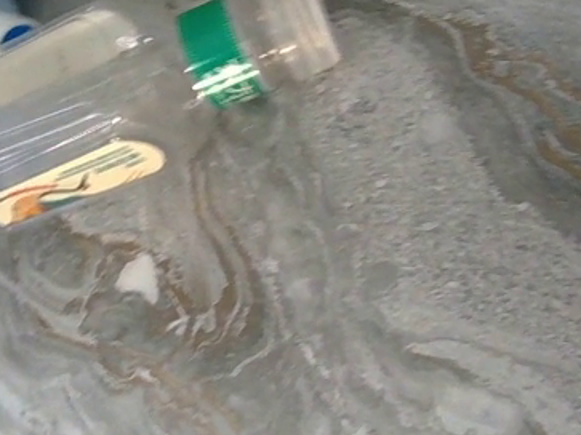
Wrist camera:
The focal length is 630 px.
Of the two, the surface at (576,272) and the surface at (308,323), the one nearest the camera is the surface at (576,272).
Seen from the camera, the surface at (368,61) lies at a depth of 22.9 centimetres.
The estimated depth of the surface at (463,360) from the camera is 19.3 centimetres.
